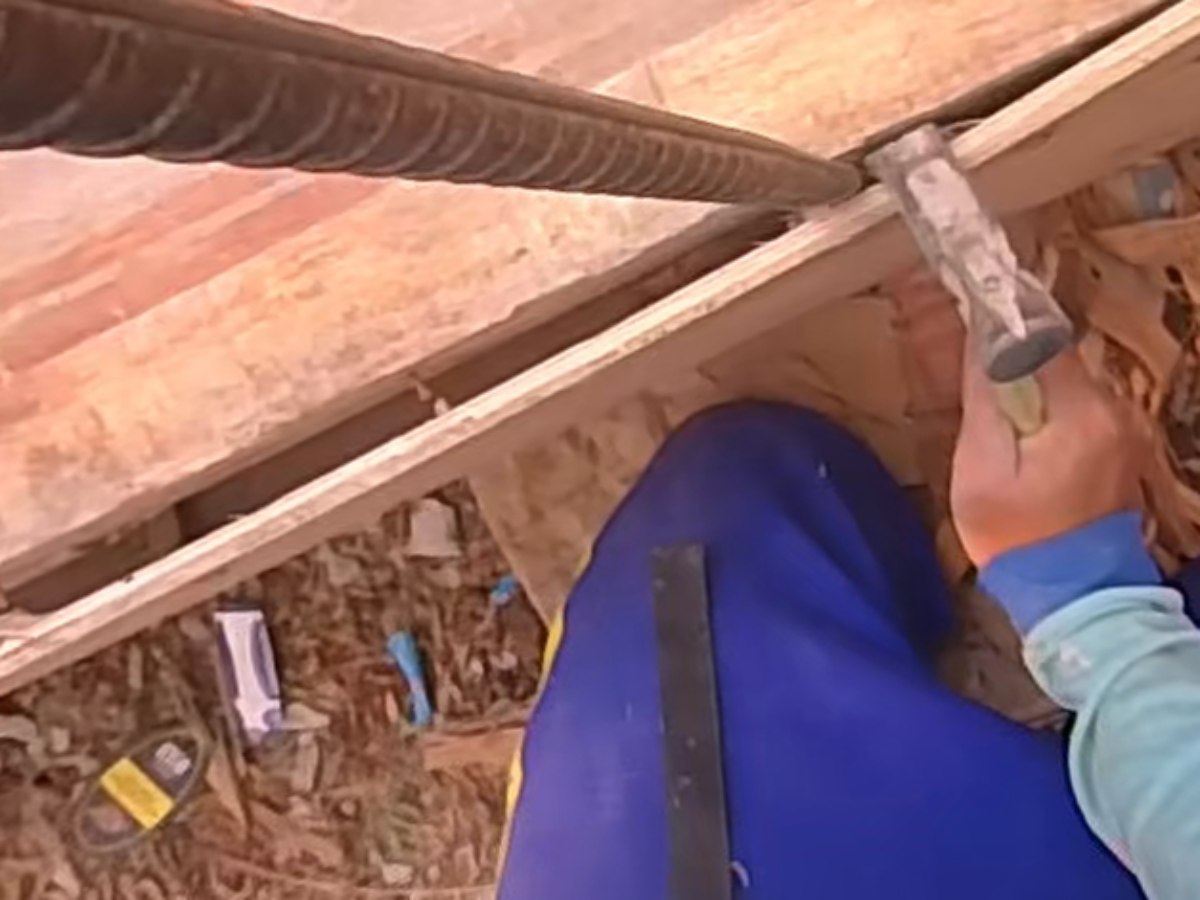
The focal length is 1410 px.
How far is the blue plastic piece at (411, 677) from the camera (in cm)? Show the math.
Endpoints: (395, 630), (428, 728)
True span ≈ 5.8 cm
Span in the image = sqrt((428 - 395)^2 + (728 - 630)^2) = 103 px
Distance = focal length * true span / span in the image = 1410 * 5.8 / 103 = 79.4 cm
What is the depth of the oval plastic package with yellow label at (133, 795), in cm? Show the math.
Endpoints: (80, 841), (202, 733)
True span ≈ 9.4 cm
Span in the image = sqrt((202 - 80)^2 + (841 - 733)^2) = 163 px
Distance = focal length * true span / span in the image = 1410 * 9.4 / 163 = 81.3 cm
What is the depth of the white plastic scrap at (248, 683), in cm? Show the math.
Endpoints: (238, 609), (264, 739)
True span ≈ 7.6 cm
Span in the image = sqrt((264 - 238)^2 + (739 - 609)^2) = 133 px
Distance = focal length * true span / span in the image = 1410 * 7.6 / 133 = 80.6 cm
